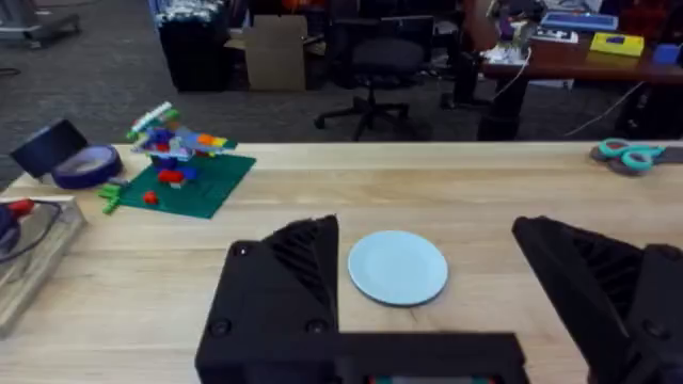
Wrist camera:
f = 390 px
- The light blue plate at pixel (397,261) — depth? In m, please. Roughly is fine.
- About 0.46 m from the camera.
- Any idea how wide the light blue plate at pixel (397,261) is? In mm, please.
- About 115 mm, judging by the image.
